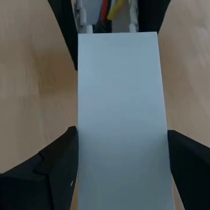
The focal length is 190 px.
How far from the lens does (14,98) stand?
0.162 metres

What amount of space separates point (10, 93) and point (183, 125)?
153 mm

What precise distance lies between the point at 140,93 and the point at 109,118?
2.4cm

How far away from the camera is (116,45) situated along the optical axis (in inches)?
4.83

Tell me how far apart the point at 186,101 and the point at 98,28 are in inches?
3.96

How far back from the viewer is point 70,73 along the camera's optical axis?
17.4 centimetres

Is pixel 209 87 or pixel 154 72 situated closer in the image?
pixel 154 72

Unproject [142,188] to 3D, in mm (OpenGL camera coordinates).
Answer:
(20, -44, -101)

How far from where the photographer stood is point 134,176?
10.2 centimetres

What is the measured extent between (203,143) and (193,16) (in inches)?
5.52

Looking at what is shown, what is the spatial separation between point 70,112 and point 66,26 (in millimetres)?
70

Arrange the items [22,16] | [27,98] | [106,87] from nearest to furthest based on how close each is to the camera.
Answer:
1. [106,87]
2. [27,98]
3. [22,16]

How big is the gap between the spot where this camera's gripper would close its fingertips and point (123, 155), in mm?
10

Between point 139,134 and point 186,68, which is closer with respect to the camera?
point 139,134

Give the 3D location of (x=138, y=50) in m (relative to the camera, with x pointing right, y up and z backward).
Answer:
(0.022, 0.035, -0.123)

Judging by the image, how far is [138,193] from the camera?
10.0 centimetres

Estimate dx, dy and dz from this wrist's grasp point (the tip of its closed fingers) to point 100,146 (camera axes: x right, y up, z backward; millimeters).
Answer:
(-12, -4, 3)

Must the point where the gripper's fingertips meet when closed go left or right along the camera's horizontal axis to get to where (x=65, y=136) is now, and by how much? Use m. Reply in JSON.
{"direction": "left", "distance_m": 0.029}

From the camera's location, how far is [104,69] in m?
0.118

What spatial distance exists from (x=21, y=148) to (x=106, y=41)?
0.106 metres

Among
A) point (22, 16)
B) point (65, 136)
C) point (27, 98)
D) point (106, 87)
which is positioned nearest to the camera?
point (65, 136)

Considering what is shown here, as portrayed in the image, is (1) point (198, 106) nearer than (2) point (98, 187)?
No

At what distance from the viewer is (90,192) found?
99 mm

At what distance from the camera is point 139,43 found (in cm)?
12.4

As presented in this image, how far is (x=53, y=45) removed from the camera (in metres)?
0.183

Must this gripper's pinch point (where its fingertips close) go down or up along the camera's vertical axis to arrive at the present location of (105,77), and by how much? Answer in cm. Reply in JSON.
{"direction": "up", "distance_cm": 3.6}

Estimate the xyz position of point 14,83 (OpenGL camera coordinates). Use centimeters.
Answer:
(-8.0, 1.9, -16.7)
